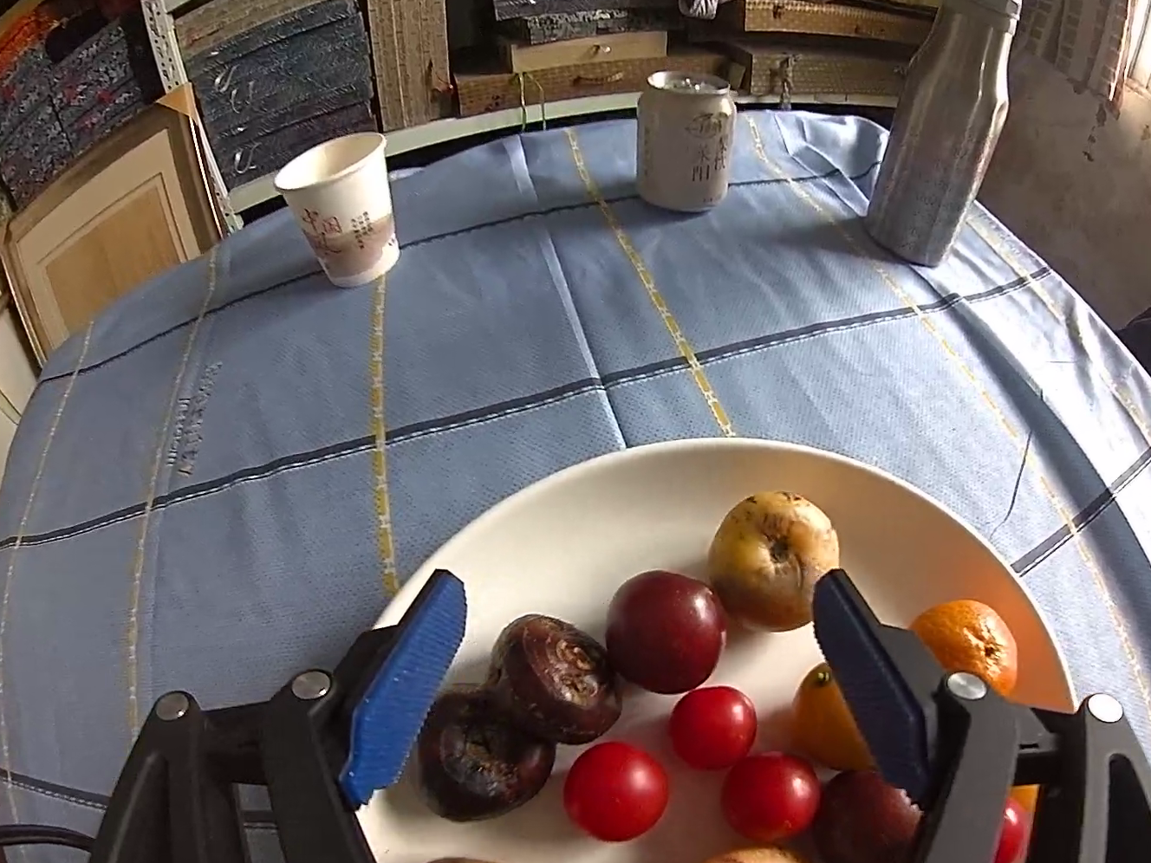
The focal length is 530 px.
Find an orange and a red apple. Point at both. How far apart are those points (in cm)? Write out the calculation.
Orange: pixel (960, 633), depth ≈ 13.8 cm
Red apple: pixel (667, 626), depth ≈ 14.4 cm
Offset across the image ≈ 9.4 cm
Depth offset = 14.4 - 13.8 = 0.6 cm
Total distance = √(offset across the image² + depth offset²) = √(9.4² + 0.6²) = 9.4 cm
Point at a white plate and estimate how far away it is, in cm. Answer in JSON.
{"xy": [566, 540], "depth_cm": 18.0}
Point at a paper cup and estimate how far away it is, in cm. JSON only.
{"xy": [334, 187], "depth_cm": 23.8}
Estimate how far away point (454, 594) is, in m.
0.107
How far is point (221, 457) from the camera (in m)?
0.221
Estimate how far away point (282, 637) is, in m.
0.173
